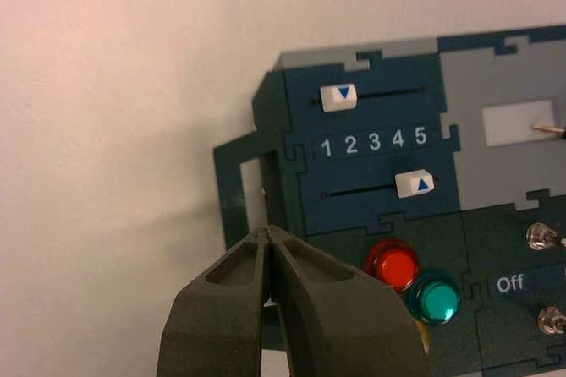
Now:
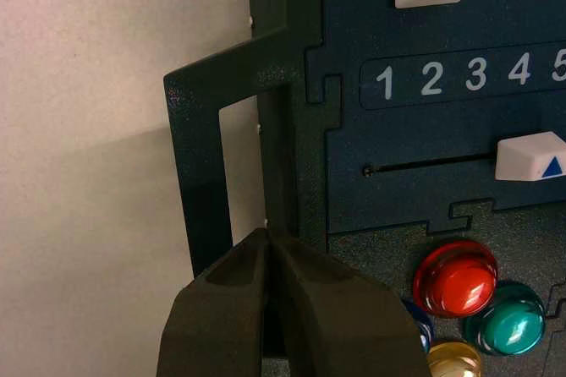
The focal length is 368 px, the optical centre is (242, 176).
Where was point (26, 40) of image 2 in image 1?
[119, 146]
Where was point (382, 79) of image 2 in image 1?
[324, 146]
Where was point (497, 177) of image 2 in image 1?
[399, 196]
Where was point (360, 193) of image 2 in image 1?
[322, 209]
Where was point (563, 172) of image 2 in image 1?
[429, 187]
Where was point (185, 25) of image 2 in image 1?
[215, 134]
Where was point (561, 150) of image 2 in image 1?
[425, 175]
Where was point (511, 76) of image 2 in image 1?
[394, 142]
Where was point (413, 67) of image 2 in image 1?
[339, 139]
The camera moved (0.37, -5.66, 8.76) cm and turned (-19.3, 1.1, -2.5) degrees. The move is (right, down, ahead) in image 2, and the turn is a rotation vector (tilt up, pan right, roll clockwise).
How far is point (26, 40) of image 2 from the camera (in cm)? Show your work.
Match in image 1: (119, 146)
Lens distortion: small
With the camera's turn undone = (119, 146) rotated by (19.3, -1.1, 2.5) degrees = (104, 5)
Parallax in x = 104 - 26 = 78 px
Pixels from centre = 104 - 242 = -138 px
Depth = (focal length * move right - pixels from centre * move ahead) / parallax = (368 * 0.37 - (-138) * 8.76) / 78 = (136.16 - (-1208.88)) / 78 = 1345.04 / 78 = 17.2 cm
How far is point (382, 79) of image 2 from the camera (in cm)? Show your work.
Match in image 1: (324, 146)
Lens distortion: small
With the camera's turn undone = (324, 146) rotated by (19.3, -1.1, 2.5) degrees = (328, 17)
Parallax in y = 17 - 79 = -62 px
Pixels from centre = 17 - 176 = -159 px
Depth = (focal length * move down - pixels from centre * move ahead) / parallax = (368 * (-5.66) - (-159) * 8.76) / (-62) = (-2082.88 - (-1392.84)) / (-62) = -690.04 / (-62) = 11.1 cm
